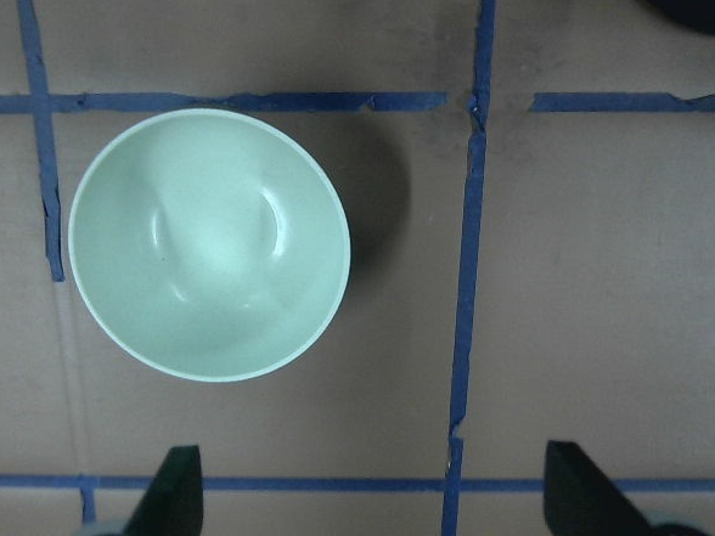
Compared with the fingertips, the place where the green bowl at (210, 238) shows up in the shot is higher.
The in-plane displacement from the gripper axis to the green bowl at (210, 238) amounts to 7.8 centimetres left and 4.8 centimetres up.
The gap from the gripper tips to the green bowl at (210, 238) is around 18.8 centimetres.
